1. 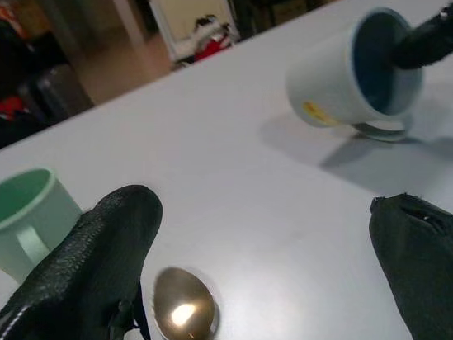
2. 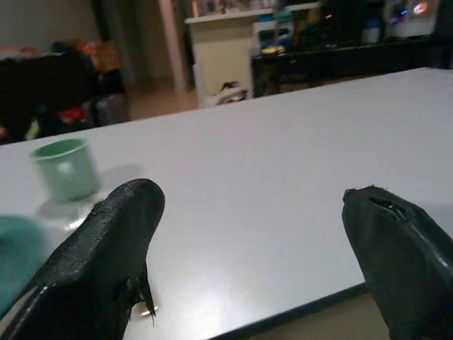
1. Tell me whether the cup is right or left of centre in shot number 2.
left
